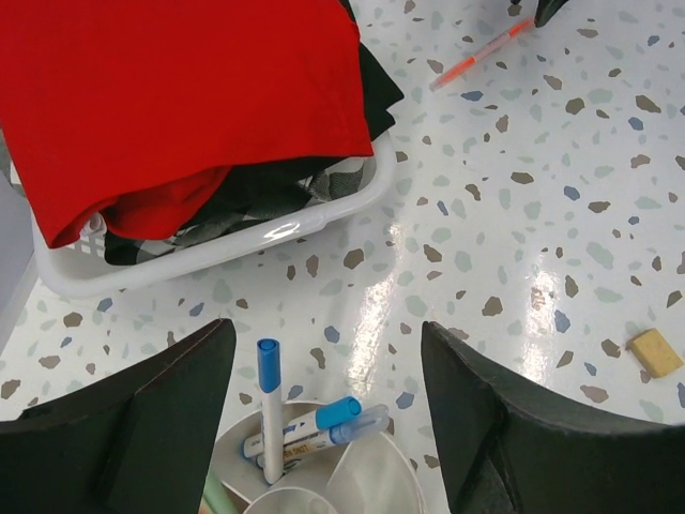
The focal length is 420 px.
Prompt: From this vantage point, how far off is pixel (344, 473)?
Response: approximately 25.0 cm

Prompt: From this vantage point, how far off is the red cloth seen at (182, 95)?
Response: approximately 25.2 cm

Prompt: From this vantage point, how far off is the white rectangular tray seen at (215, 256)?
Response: approximately 28.1 cm

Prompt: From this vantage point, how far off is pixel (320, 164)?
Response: approximately 26.5 cm

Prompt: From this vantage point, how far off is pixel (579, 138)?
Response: approximately 39.7 cm

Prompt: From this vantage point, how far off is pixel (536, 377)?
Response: approximately 33.5 cm

